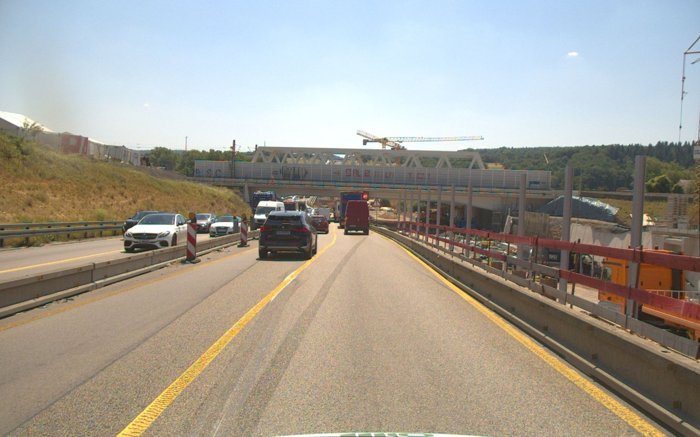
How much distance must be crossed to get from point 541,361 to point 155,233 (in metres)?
19.6

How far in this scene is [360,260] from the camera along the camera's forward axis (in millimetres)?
19585

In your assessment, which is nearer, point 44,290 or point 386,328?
point 386,328

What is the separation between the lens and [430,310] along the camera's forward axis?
31.3 feet

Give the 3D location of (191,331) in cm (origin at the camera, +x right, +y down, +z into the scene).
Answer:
(-212, 143, 757)

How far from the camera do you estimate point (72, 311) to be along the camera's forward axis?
351 inches

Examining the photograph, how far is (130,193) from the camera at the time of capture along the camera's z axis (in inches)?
2176

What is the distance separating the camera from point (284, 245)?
63.1 feet

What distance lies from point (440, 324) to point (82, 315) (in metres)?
5.22

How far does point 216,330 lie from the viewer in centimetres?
761

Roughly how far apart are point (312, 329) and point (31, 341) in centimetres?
335

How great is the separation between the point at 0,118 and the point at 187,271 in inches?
2370

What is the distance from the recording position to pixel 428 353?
6.61 m

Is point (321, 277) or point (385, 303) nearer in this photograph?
point (385, 303)

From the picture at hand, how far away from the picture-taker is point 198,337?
7.26 meters

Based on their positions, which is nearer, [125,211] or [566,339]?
[566,339]

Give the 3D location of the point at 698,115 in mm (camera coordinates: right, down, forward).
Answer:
(42645, -11748, 73229)

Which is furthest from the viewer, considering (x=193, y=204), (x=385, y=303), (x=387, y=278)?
(x=193, y=204)

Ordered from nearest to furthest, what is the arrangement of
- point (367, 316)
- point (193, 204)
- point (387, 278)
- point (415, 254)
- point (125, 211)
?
point (367, 316)
point (387, 278)
point (415, 254)
point (125, 211)
point (193, 204)

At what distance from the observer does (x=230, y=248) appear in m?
25.6

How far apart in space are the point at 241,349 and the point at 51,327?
9.81 ft

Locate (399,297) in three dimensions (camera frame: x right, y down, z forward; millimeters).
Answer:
(823, 1479, 11051)

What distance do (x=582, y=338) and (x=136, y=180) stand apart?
60.8 m
